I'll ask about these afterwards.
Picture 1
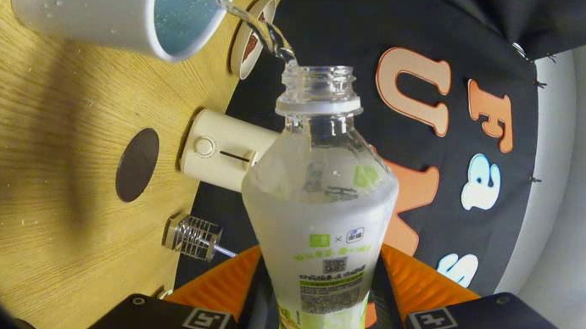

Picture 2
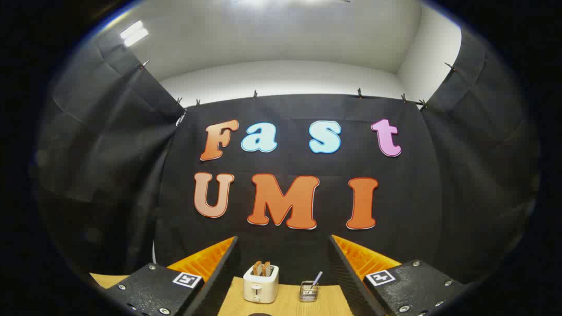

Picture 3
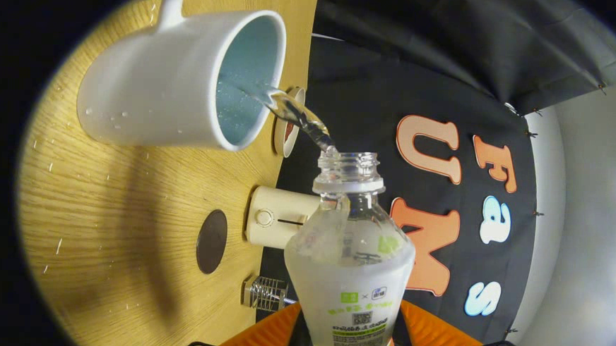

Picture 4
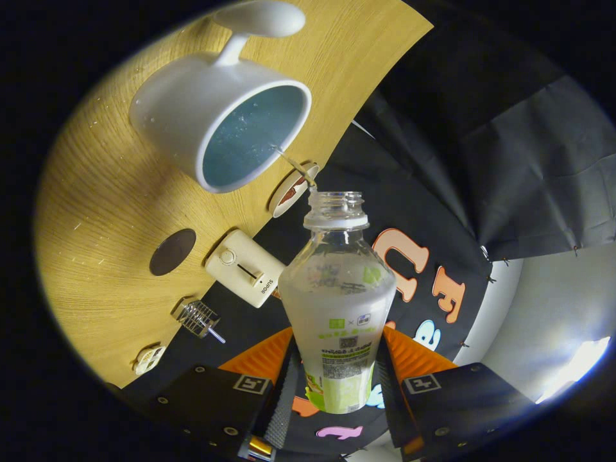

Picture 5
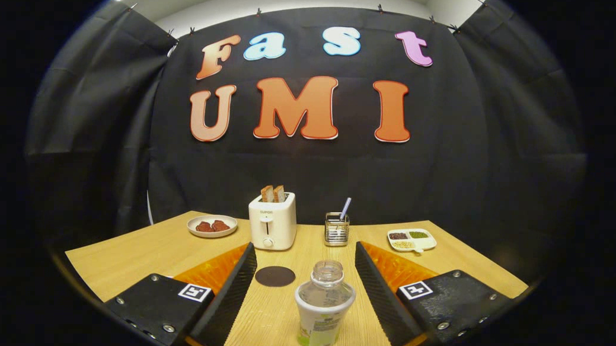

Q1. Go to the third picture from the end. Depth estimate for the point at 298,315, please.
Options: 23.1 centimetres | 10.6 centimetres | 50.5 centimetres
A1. 10.6 centimetres

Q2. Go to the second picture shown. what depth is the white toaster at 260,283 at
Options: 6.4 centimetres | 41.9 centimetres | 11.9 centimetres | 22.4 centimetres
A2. 41.9 centimetres

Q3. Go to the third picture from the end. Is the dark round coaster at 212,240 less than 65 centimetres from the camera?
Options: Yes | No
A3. Yes

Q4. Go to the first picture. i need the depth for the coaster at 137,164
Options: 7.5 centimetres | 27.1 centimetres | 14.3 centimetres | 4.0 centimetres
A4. 27.1 centimetres

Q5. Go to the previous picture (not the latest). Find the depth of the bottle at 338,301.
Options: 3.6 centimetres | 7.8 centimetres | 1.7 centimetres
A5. 7.8 centimetres

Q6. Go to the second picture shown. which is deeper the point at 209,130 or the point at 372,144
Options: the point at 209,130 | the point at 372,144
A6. the point at 209,130

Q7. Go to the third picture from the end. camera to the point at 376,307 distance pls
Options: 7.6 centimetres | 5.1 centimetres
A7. 7.6 centimetres

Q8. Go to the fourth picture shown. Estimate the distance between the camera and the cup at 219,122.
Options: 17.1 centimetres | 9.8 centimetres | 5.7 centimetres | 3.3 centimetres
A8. 5.7 centimetres

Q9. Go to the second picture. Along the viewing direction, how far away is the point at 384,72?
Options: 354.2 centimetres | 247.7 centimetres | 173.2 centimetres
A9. 173.2 centimetres

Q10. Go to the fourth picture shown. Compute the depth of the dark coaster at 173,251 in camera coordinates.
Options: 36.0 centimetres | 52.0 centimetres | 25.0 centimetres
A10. 25.0 centimetres

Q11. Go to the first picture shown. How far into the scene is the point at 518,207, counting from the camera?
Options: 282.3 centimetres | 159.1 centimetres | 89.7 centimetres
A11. 89.7 centimetres

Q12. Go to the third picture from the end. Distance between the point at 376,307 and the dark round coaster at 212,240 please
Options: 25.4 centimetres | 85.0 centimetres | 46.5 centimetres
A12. 25.4 centimetres

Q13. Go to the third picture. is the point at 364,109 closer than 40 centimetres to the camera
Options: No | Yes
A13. No

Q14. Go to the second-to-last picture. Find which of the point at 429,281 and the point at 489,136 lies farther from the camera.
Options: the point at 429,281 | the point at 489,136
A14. the point at 429,281

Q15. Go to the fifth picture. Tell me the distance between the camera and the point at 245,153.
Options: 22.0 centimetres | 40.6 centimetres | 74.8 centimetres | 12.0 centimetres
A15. 74.8 centimetres

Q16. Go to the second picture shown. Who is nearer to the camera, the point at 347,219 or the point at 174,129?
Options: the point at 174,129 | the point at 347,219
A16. the point at 347,219

